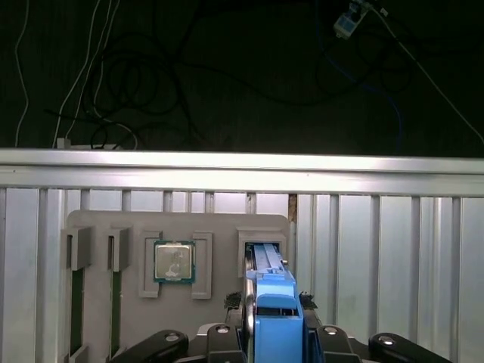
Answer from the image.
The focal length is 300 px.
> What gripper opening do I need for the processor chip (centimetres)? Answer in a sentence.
My estimate is 3.5 cm.
